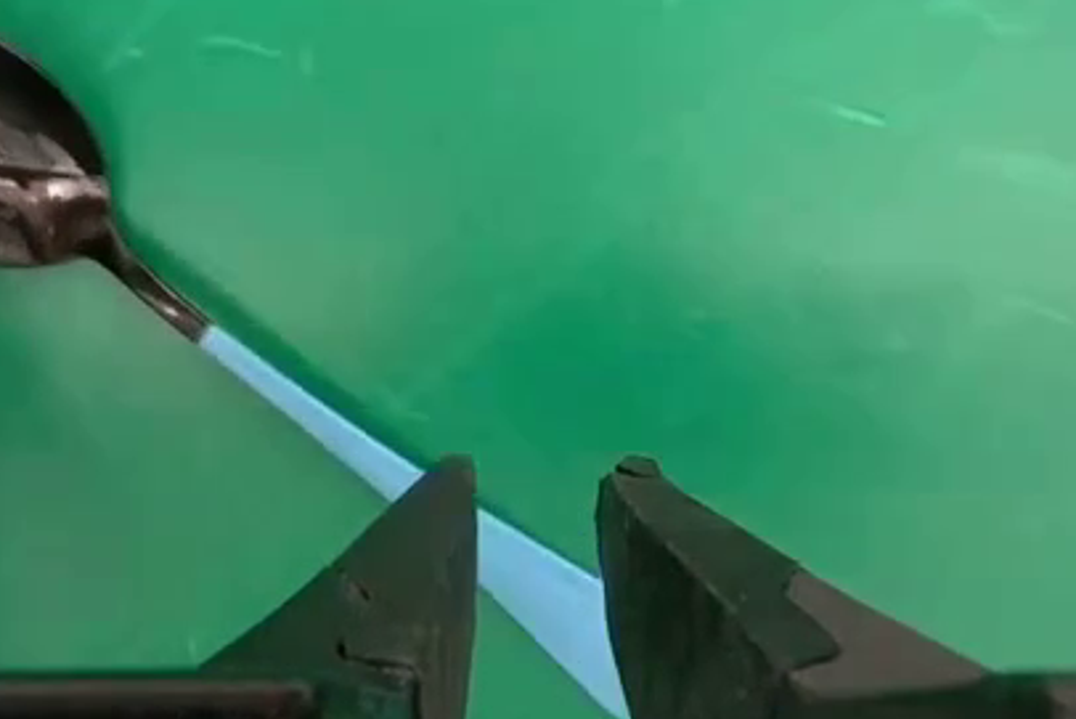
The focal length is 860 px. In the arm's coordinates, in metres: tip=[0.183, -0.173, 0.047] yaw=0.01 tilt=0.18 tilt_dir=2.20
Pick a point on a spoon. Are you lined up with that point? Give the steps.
Spoon: pixel (1, 149)
Where the gripper would land: (543, 381)
Offset right in the image ≈ -0.099 m
Offset up in the image ≈ 0.045 m
Image right, in the arm's axes = (cos(yaw), sin(yaw)) = (cos(0.01), sin(0.01)) = (1.000, 0.010)
Image up, in the arm's axes = (-sin(yaw), cos(yaw)) = (-0.010, 1.000)
Move = offset right * image right + offset up * image up = -0.099 * (1.000, 0.010) + 0.045 * (-0.010, 1.000) = (-0.099, 0.044) m
New position = tip + move = (0.183, -0.173) + (-0.099, 0.044) = (0.084, -0.129) m
Distance to move = sqrt((-0.099)^2 + 0.044^2) = 0.108 m
Lined up (within 0.02 m)? 0.108 >= 0.02, so no
